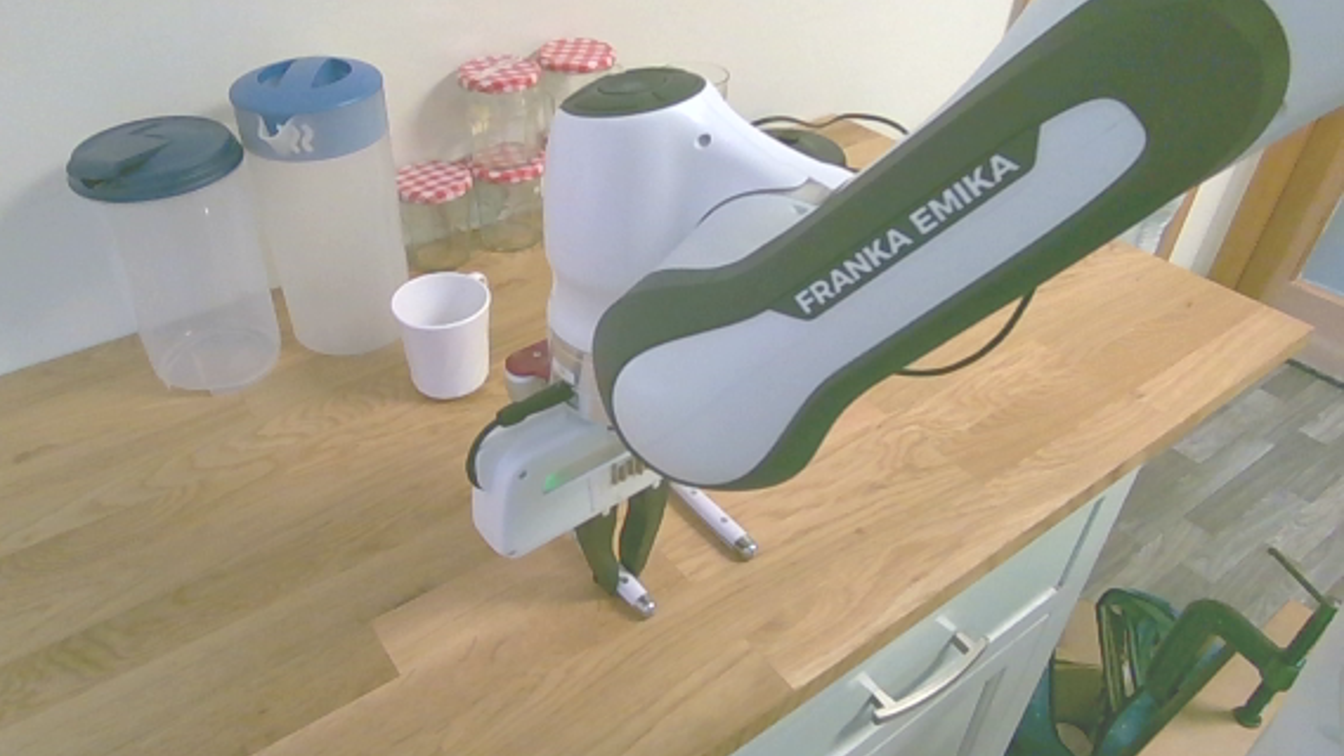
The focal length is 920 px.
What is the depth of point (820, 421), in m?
0.34
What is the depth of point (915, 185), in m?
0.29
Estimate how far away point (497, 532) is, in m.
0.51
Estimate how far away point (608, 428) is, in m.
0.52
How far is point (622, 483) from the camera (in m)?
0.55
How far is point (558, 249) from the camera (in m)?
0.45
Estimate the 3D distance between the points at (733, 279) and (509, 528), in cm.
23.3
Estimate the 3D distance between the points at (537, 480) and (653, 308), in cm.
18.0
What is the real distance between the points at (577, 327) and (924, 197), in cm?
21.9
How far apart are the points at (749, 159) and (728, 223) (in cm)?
3.8
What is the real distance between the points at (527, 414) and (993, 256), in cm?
26.5
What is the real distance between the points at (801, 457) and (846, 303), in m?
0.07
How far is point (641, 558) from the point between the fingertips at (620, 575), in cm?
2.4
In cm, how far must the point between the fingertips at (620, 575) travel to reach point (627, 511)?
5.2
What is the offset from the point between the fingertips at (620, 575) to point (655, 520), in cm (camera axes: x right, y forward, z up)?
2.2, -2.7, 4.2
